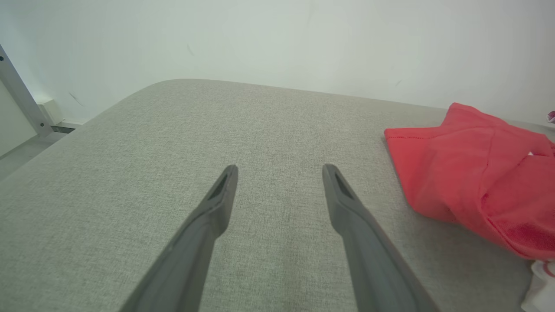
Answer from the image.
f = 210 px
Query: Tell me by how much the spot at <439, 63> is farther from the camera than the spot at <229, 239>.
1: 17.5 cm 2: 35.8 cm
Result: 2
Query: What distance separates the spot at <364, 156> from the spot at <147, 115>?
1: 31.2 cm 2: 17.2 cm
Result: 1
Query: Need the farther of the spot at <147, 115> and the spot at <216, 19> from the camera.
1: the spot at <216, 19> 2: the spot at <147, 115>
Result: 1
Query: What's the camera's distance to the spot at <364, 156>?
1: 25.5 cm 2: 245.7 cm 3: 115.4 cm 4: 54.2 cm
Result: 1
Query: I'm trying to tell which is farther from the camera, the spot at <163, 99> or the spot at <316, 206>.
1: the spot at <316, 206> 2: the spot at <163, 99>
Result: 2
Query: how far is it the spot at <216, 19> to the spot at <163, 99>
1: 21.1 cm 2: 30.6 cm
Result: 2
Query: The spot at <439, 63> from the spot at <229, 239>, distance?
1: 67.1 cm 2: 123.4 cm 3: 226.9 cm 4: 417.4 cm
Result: 1
